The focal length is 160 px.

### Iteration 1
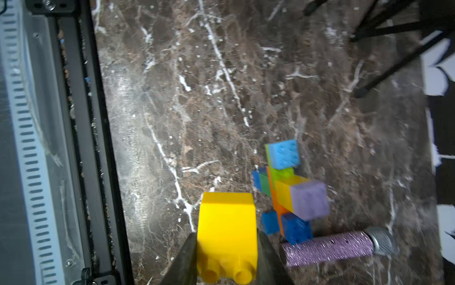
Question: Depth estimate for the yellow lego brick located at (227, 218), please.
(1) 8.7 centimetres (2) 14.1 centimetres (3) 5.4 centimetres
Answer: 1

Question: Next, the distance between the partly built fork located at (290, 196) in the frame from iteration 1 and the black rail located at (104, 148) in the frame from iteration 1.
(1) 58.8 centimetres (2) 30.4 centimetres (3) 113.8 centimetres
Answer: 2

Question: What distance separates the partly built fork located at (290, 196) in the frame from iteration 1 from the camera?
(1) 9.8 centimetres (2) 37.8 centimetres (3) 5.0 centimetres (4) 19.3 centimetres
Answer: 4


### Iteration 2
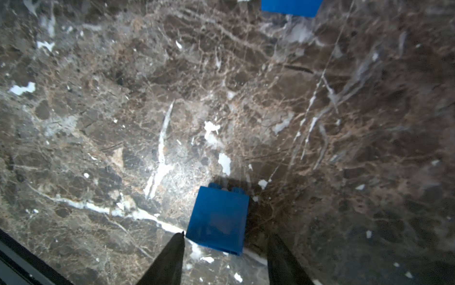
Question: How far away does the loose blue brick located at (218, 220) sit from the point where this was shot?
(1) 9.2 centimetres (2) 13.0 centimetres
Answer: 1

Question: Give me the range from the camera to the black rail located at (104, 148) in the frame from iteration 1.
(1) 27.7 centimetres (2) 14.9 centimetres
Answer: 1

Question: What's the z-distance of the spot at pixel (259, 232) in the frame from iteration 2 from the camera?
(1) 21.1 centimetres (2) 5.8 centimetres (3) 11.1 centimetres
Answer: 3

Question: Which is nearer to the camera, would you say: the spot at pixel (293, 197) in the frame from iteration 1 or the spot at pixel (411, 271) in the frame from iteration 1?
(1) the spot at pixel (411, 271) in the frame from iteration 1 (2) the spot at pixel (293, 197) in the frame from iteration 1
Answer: 2

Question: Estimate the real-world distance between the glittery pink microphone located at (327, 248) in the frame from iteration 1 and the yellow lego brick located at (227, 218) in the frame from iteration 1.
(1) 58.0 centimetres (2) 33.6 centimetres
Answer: 2

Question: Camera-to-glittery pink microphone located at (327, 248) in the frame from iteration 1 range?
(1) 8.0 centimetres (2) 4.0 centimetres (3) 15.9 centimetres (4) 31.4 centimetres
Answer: 4

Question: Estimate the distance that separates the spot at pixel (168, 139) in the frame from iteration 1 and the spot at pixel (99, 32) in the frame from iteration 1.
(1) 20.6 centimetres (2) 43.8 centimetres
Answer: 1

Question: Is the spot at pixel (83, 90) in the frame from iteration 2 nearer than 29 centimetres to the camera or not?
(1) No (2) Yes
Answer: 2

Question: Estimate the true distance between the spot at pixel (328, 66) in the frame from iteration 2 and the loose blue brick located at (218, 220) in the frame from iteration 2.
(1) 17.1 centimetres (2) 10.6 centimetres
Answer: 2

